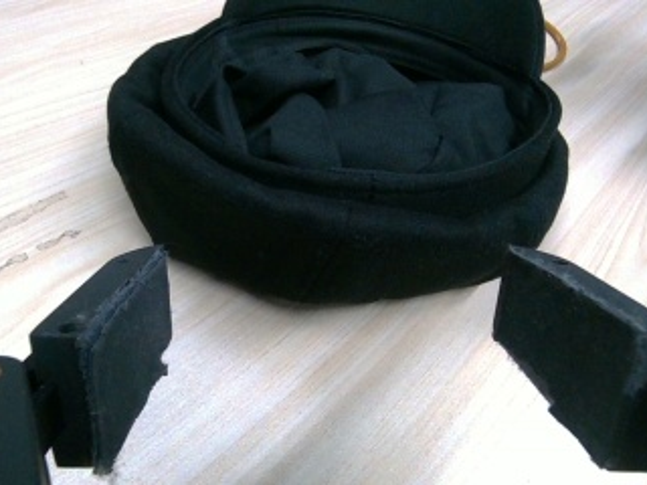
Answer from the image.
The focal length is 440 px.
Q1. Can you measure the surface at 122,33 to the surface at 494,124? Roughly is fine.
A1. 26 cm

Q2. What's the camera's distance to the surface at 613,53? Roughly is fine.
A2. 41 cm

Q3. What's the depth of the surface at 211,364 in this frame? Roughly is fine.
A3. 16 cm

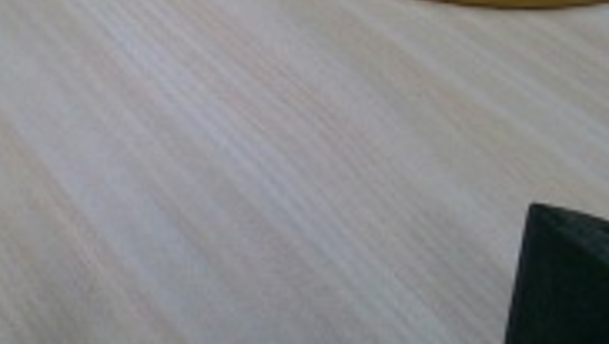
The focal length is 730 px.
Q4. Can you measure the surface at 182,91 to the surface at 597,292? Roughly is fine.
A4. 10 cm

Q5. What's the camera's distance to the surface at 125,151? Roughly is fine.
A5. 15 cm

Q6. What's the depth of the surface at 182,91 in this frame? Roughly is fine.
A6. 16 cm

